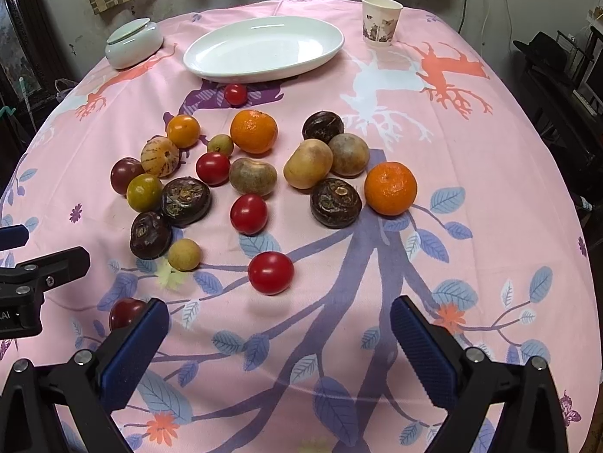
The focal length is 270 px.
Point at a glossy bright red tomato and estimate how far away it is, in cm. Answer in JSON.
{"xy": [270, 269], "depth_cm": 18.1}
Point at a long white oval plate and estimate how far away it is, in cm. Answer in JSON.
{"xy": [258, 50], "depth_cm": 38.0}
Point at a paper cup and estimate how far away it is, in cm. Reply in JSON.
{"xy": [381, 12], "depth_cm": 30.5}
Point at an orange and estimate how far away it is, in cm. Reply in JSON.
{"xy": [391, 183], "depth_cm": 19.6}
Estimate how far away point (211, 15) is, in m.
0.514
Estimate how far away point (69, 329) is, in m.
0.188
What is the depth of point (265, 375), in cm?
16.5
